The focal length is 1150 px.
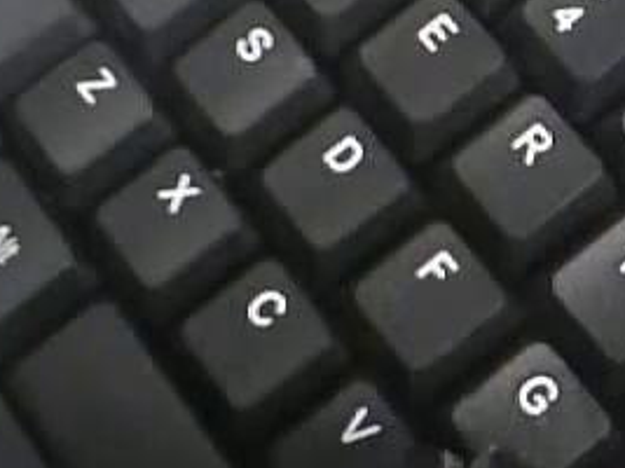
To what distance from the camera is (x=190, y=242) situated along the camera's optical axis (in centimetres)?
14.4

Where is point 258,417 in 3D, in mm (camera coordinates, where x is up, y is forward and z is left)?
(-22, 137, 6)

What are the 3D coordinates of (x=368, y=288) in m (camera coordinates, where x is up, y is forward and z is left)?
(-0.007, 0.137, -0.007)

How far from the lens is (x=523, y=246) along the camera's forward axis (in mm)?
134

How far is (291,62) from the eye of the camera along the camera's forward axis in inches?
5.77

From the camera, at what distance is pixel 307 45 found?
149 mm

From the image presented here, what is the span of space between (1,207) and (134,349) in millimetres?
27

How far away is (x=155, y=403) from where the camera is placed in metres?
0.14

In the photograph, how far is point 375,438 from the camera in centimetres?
13.2

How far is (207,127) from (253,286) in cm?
2.2

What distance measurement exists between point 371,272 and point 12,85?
5.4 centimetres

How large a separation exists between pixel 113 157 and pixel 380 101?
0.03 m

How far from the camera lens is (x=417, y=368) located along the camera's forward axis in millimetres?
133

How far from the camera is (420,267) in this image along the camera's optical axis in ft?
0.45

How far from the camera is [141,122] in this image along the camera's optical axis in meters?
0.15

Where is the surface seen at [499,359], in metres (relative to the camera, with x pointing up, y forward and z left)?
(-0.015, 0.132, -0.022)

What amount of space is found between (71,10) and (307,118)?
0.04 m

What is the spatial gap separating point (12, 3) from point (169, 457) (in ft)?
0.21
